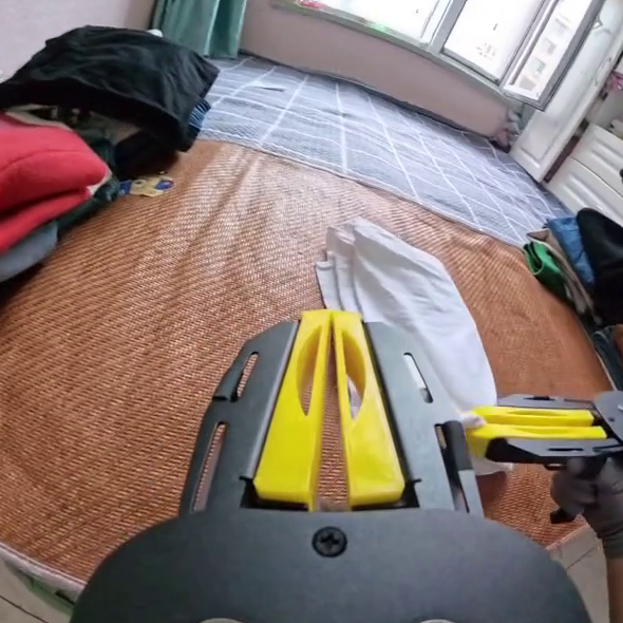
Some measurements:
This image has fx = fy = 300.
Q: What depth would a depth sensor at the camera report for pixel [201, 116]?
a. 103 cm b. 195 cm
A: a
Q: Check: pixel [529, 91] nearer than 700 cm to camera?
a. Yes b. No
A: a
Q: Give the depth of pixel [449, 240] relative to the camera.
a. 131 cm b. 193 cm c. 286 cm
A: a
